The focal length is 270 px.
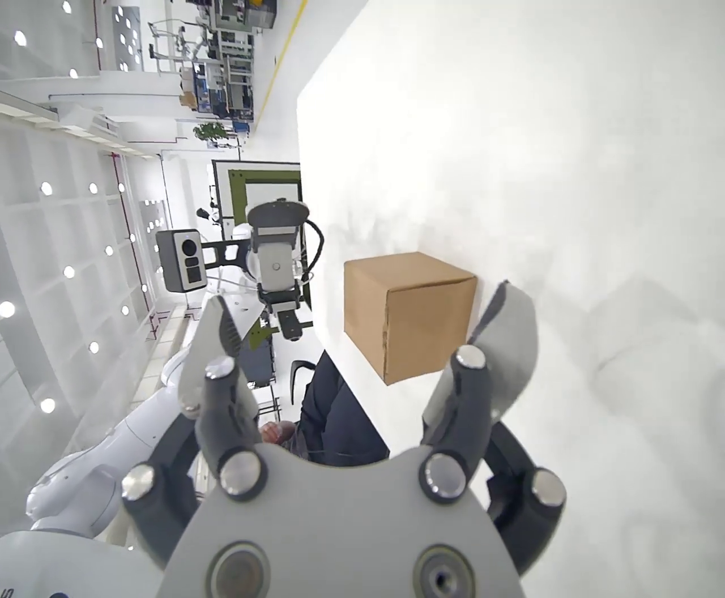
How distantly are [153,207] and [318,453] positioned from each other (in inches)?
286.47

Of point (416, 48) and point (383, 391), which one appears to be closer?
point (416, 48)

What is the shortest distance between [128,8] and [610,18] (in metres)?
7.458

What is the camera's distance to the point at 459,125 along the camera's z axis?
202 mm

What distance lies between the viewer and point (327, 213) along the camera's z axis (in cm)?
52.2

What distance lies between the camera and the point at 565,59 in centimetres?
12.7

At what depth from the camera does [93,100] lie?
13.438ft

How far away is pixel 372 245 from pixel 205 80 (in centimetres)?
581.7

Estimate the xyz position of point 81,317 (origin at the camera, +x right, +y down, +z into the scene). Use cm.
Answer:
(-491.6, 64.0, 455.4)

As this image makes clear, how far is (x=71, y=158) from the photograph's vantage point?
4589 mm

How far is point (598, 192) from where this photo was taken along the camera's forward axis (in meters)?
0.126

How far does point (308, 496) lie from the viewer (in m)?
0.053

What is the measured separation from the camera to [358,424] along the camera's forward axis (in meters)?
0.746

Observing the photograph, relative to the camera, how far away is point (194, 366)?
3.44 inches

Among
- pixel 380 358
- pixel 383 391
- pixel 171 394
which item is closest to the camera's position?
pixel 380 358

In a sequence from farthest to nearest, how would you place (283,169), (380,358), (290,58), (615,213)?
(290,58)
(283,169)
(380,358)
(615,213)

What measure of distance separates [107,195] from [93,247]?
1339 millimetres

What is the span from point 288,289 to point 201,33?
18.409 feet

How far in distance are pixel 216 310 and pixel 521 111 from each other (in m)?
0.200

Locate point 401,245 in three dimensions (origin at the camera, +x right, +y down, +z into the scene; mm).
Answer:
(52, -42, 307)

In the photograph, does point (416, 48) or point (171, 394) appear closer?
point (416, 48)

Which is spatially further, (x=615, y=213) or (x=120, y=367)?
(x=120, y=367)

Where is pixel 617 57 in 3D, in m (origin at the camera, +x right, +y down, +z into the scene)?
(0.119, -0.101, 0.106)
